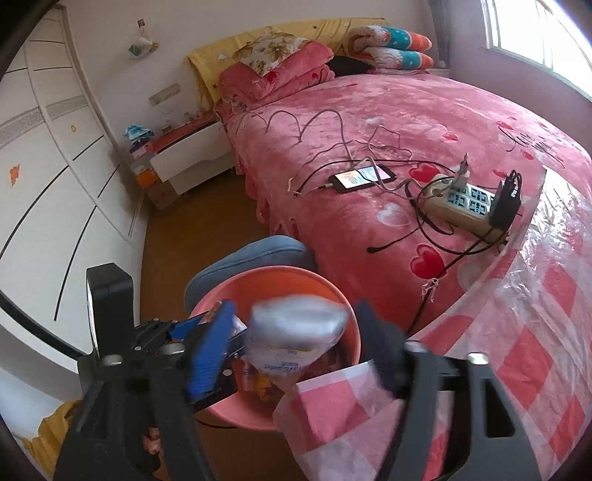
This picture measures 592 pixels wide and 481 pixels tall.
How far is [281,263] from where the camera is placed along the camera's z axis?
1.263 feet

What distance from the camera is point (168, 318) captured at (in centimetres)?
91.1

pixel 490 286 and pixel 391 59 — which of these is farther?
pixel 391 59

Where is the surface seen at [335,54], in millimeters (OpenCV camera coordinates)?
(319, -1632, 1431)

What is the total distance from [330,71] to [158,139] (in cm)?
133.4

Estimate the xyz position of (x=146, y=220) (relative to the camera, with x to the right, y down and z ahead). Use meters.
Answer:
(-1.177, -0.193, 1.480)

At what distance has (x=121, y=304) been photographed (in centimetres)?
10.2

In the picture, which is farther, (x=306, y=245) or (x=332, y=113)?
(x=332, y=113)

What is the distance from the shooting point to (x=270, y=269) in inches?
11.86

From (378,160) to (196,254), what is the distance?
101.6 cm

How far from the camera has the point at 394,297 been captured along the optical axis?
0.27 meters

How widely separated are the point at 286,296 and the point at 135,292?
1154 millimetres

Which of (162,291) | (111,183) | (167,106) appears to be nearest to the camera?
(162,291)

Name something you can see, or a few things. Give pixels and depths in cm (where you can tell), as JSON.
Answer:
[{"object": "wide bed", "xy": [389, 122], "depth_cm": 63.6}, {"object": "phone", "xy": [363, 177], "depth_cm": 44.5}, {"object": "power strip", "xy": [462, 204], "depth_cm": 30.8}, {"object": "white MAGICDAY bag", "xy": [296, 337]}, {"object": "red-checked plastic cloth", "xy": [536, 333]}, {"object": "low nightstand", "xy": [188, 155], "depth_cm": 122.2}]

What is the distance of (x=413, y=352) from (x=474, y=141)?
2.347 ft

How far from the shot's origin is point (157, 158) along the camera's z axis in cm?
112.0

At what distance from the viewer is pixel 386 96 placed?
2.762ft

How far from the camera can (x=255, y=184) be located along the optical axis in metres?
0.84
